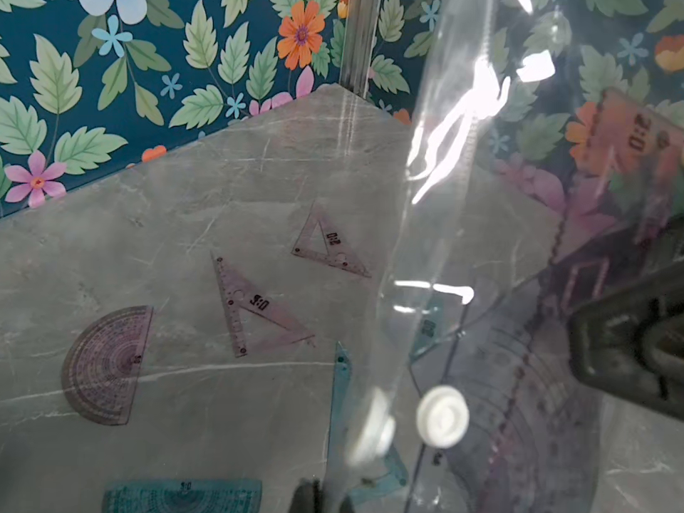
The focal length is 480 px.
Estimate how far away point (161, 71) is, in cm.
54.2
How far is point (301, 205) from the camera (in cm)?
53.0
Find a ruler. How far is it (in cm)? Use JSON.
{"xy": [240, 296], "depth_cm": 43.2}
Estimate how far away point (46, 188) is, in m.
0.511
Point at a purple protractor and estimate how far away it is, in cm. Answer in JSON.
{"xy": [102, 365], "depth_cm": 37.2}
